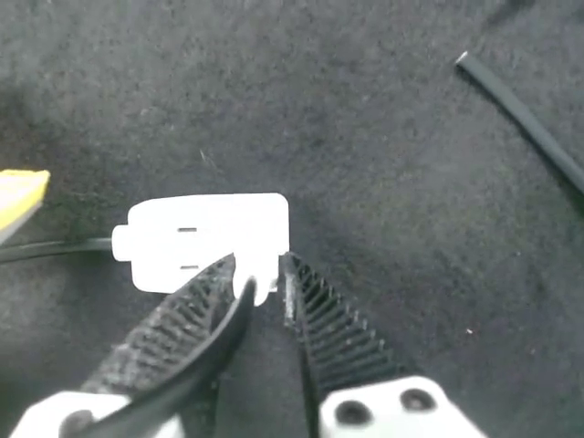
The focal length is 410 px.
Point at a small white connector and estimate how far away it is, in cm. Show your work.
Location: (173, 236)
Edges: (112, 249), (288, 249)
Apparent span = 288 − 112 = 176 px
True span ≈ 5.7 cm
Distance from the camera = focal length × true span ÷ apparent span = 410 × 5.7 ÷ 176 = 13.3 cm
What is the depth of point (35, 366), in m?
0.15
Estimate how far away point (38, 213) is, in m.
0.14
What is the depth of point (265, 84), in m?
0.14
